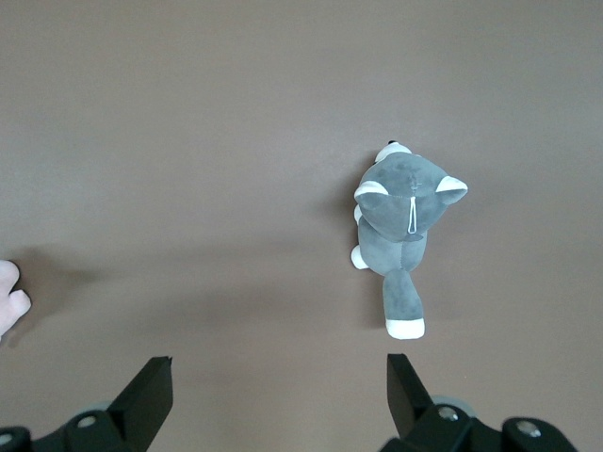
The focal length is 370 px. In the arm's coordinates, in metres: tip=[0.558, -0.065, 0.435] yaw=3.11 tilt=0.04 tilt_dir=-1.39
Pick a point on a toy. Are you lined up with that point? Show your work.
Toy: pixel (402, 195)
Where the gripper would land: (296, 242)
Error right in the picture: about 0.133 m
Error up in the picture: about 0.075 m
Picture right, in the arm's axes = (cos(yaw), sin(yaw)) = (cos(3.11), sin(3.11)) = (-1.000, 0.032)
Picture up, in the arm's axes = (-sin(yaw), cos(yaw)) = (-0.032, -1.000)
Move = error right * picture right + error up * picture up = 0.133 * (-1.000, 0.032) + 0.075 * (-0.032, -1.000) = (-0.135, -0.071) m
New position = tip + move = (0.558, -0.065) + (-0.135, -0.071) = (0.423, -0.136) m
Length of the move = sqrt((-0.135)^2 + (-0.071)^2) = 0.153 m
Lined up (within 0.02 m)? 0.153 >= 0.02, so no
